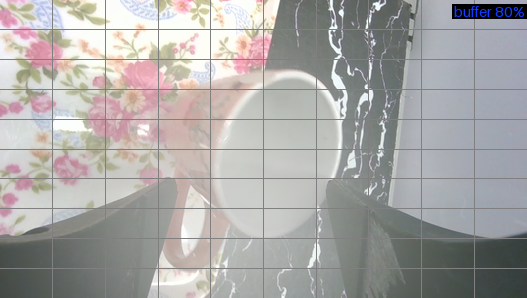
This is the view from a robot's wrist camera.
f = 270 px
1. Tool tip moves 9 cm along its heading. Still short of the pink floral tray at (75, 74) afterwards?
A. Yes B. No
B.
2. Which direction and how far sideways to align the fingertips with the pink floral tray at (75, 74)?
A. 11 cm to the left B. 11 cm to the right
A.
